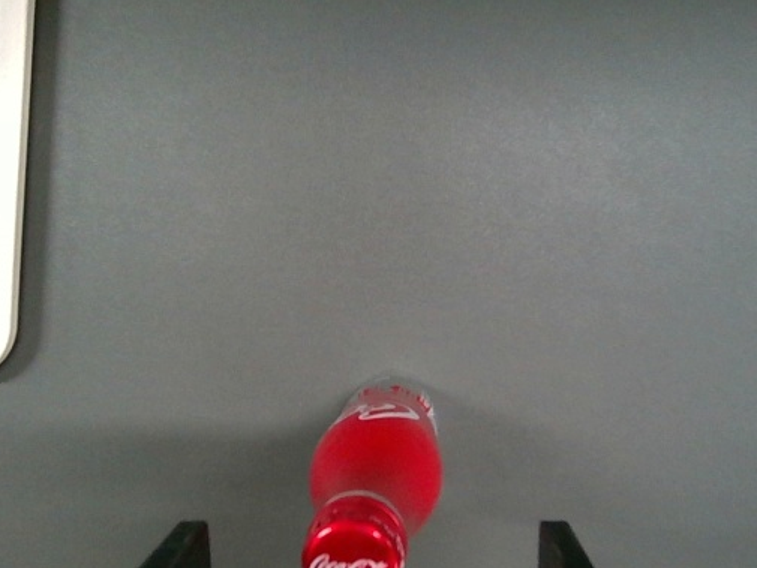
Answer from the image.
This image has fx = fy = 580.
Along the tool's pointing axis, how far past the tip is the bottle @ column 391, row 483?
3.9 centimeters.
